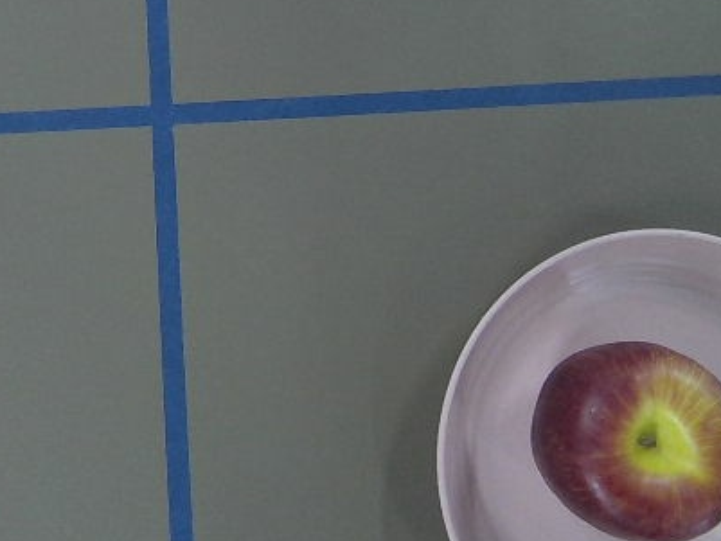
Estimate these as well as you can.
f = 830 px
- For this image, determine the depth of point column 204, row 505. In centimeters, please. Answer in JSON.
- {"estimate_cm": 37.6}
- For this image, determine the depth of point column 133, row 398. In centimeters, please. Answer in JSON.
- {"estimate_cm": 37.4}
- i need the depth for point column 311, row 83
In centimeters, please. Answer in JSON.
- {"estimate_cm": 39.1}
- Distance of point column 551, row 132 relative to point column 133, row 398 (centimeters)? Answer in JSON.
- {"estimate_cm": 23.1}
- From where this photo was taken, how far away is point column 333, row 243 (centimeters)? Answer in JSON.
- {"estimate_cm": 38.8}
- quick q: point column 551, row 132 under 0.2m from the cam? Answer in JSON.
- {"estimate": false}
